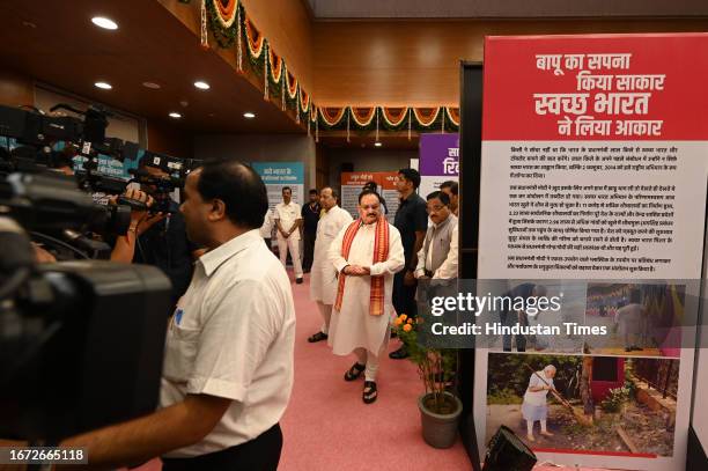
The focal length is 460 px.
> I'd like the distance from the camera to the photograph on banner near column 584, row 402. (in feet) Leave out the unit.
8.4
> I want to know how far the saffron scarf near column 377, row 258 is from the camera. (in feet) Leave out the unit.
11.6
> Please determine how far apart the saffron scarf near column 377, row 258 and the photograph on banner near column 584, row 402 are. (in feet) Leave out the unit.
5.4
